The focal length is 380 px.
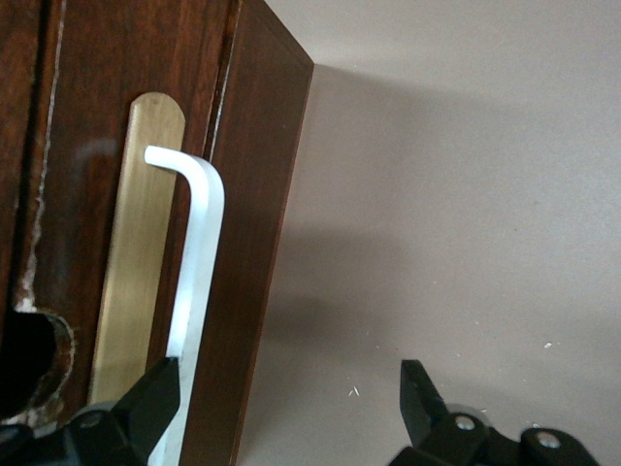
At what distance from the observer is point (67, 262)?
12.5 cm

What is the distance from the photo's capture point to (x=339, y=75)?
0.278 metres

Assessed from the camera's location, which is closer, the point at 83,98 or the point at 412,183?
the point at 83,98

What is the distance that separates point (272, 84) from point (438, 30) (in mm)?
123

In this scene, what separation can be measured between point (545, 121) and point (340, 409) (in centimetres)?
24.6

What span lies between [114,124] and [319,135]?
17.5 centimetres

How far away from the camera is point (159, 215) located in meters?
0.157

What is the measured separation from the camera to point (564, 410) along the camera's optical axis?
0.237 m

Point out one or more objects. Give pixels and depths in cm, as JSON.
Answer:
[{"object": "white bar", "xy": [198, 251], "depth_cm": 14.3}, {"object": "brass plate", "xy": [137, 251], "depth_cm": 15.1}]

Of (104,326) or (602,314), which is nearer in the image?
(104,326)

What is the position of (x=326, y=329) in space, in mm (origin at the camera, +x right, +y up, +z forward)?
(10, -71, 288)

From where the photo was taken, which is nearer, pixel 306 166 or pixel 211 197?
pixel 211 197

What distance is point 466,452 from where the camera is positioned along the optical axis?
9.2 cm

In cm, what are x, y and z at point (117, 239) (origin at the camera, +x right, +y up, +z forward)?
(-7.4, -0.1, 14.1)

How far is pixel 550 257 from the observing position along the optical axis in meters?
0.237

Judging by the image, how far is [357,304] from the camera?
0.917ft

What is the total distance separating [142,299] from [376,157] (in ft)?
0.601

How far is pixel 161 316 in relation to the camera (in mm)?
173
